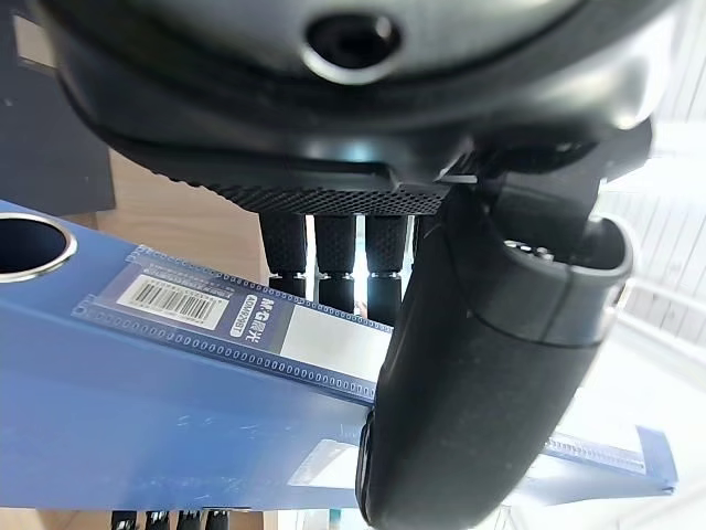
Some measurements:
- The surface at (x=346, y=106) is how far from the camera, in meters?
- about 0.051 m
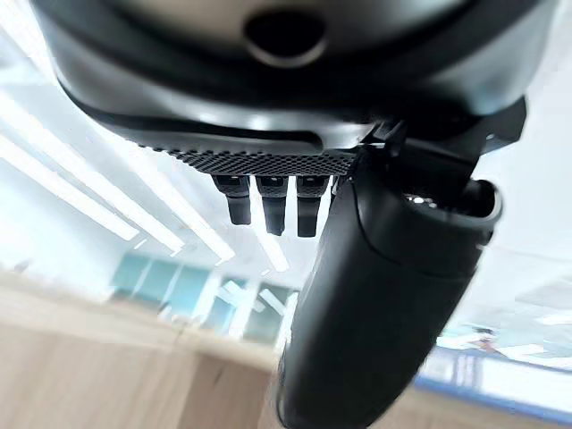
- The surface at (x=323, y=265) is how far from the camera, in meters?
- about 0.074 m
